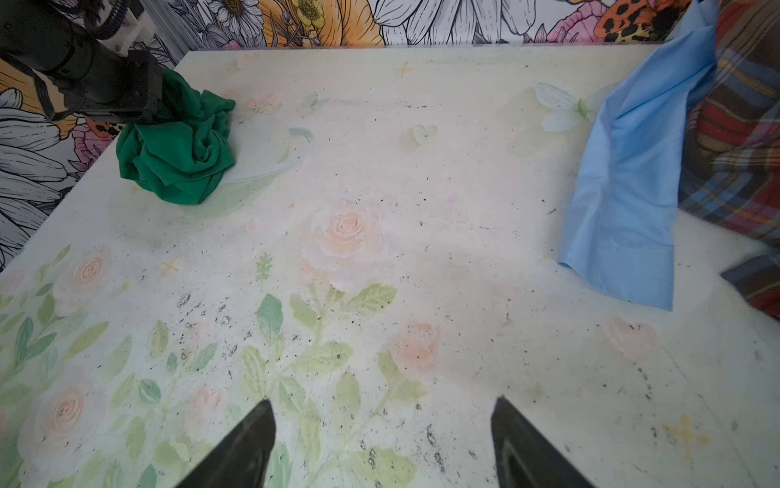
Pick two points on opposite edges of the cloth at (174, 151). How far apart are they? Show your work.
Actual size: about 17.9 cm
Endpoints: (153, 191), (209, 91)
Size in the image = sqrt((209 - 153)^2 + (191 - 91)^2) = 115 px
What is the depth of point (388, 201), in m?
0.330
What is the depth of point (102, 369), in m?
0.318
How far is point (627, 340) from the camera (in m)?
0.224
